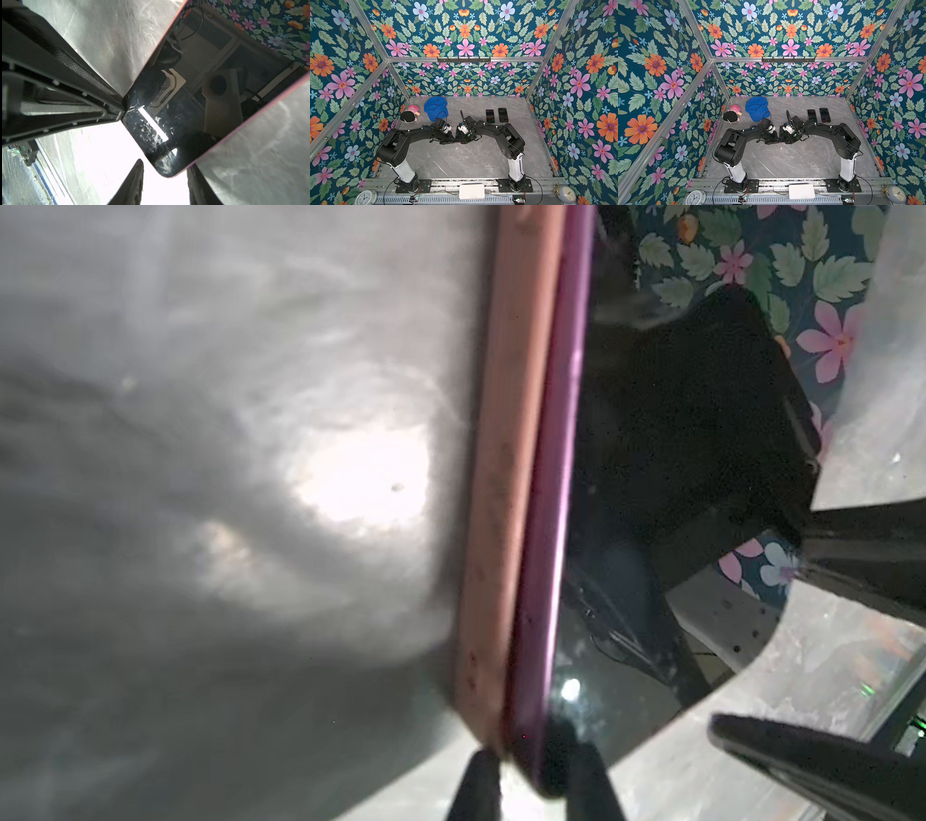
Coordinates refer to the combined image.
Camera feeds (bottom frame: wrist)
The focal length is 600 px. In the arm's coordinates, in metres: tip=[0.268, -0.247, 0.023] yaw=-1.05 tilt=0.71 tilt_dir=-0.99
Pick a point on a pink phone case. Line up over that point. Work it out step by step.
Pink phone case: pixel (520, 263)
Spot straight below the gripper: (477, 719)
Error right in the image ≈ 0.004 m
Error up in the image ≈ 0.073 m
Image right, in the arm's axes = (cos(yaw), sin(yaw)) = (cos(-1.05), sin(-1.05)) = (0.498, -0.867)
Image up, in the arm's axes = (-sin(yaw), cos(yaw)) = (0.867, 0.498)
Move = error right × image right + error up × image up = 0.004 × (0.498, -0.867) + 0.073 × (0.867, 0.498) = (0.065, 0.033) m
Target = tip + move = (0.268, -0.247) + (0.065, 0.033) = (0.333, -0.214) m
Distance to move = √(0.065² + 0.033²) = 0.073 m
Lined up to begin with (within 0.02 m)? 0.073 ≥ 0.02, so no
